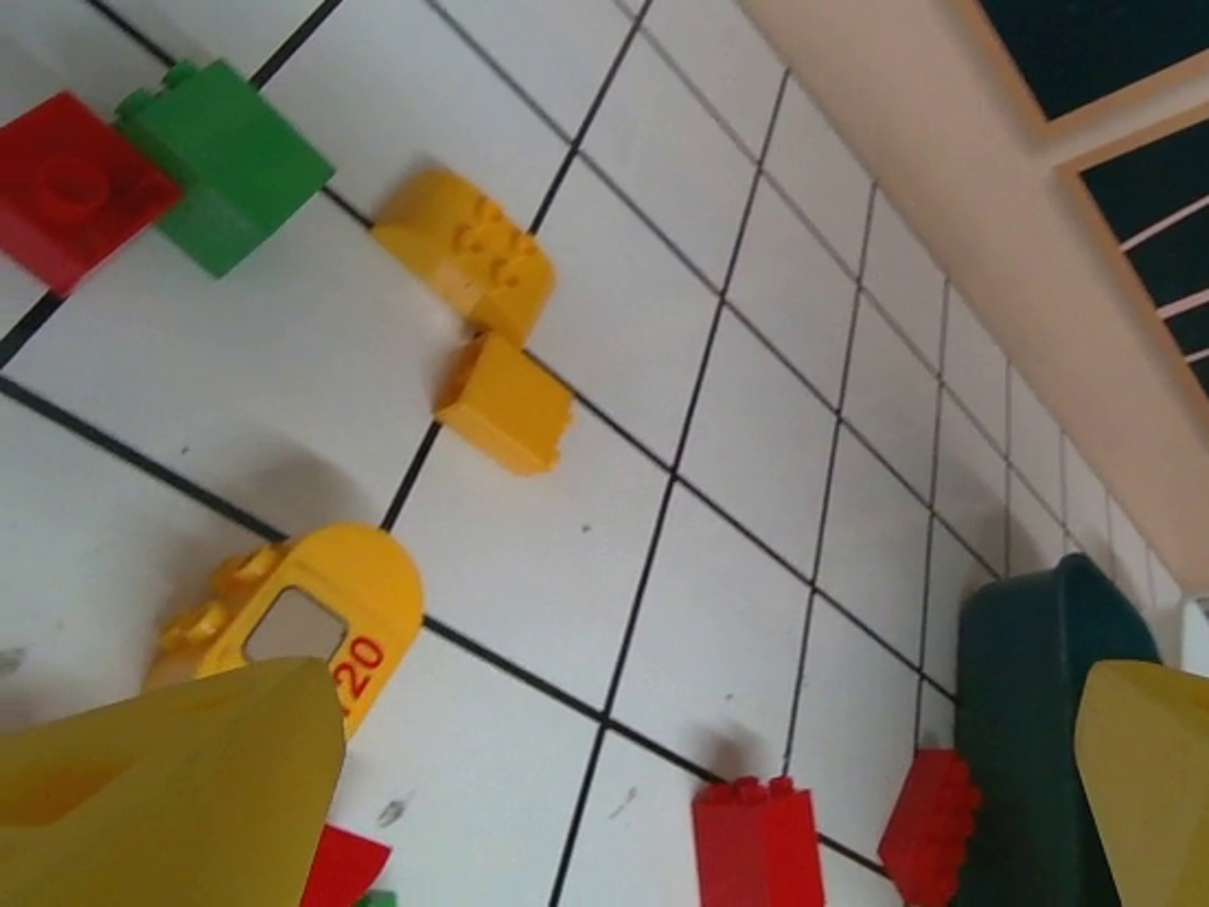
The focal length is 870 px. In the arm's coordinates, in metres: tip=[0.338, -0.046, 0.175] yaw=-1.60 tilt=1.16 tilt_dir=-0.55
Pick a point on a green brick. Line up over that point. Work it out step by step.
Green brick: pixel (224, 163)
Spot straight below the gripper: (142, 754)
Gap right in the image ≈ -0.028 m (as if seen from straight overhead; perspective puts the point's pixel right of the landing spot)
Gap up in the image ≈ 0.132 m
Image right, in the arm's axes = (cos(yaw), sin(yaw)) = (cos(-1.60), sin(-1.60)) = (-0.029, -1.000)
Image up, in the arm's axes = (-sin(yaw), cos(yaw)) = (1.000, -0.029)
Move = gap right × image right + gap up × image up = -0.028 × (-0.029, -1.000) + 0.132 × (1.000, -0.029) = (0.133, 0.024) m
New position = tip + move = (0.338, -0.046) + (0.133, 0.024) = (0.471, -0.022) m
Length of the move = √(0.133² + 0.024²) = 0.135 m
Lined up before moving (within 0.02 m)? 0.135 ≥ 0.02, so no
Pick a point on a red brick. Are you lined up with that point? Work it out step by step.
Red brick: pixel (77, 189)
Spot straight below the gripper: (142, 754)
Gap right in the image ≈ -0.052 m
Gap up in the image ≈ 0.115 m
Image right, in the arm's axes = (cos(yaw), sin(yaw)) = (cos(-1.60), sin(-1.60)) = (-0.029, -1.000)
Image up, in the arm's axes = (-sin(yaw), cos(yaw)) = (1.000, -0.029)
Move = gap right × image right + gap up × image up = -0.052 × (-0.029, -1.000) + 0.115 × (1.000, -0.029) = (0.117, 0.049) m
New position = tip + move = (0.338, -0.046) + (0.117, 0.049) = (0.455, 0.003) m
Length of the move = √(0.117² + 0.049²) = 0.127 m
Lined up (within 0.02 m)? 0.127 ≥ 0.02, so no
